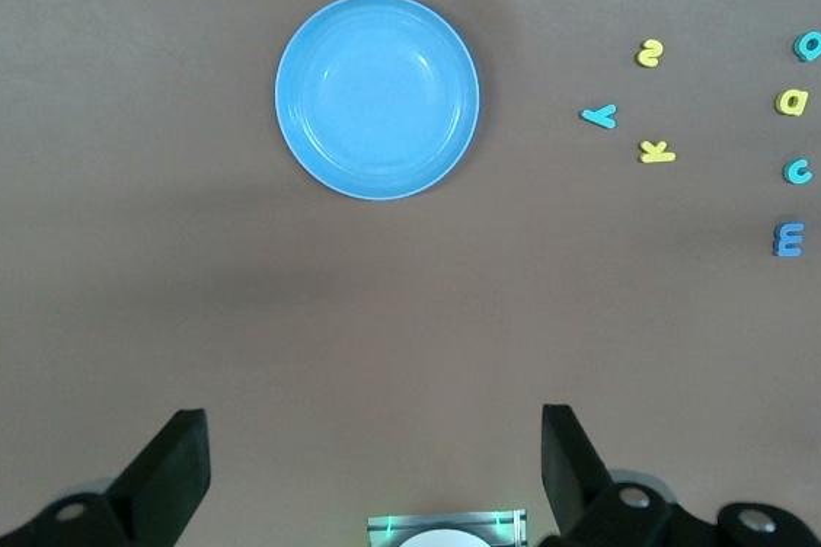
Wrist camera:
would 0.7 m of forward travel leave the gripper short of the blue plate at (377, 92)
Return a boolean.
False
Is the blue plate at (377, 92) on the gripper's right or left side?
Left.
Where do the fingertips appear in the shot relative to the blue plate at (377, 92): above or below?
Below.
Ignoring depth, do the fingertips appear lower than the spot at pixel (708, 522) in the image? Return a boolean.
False.
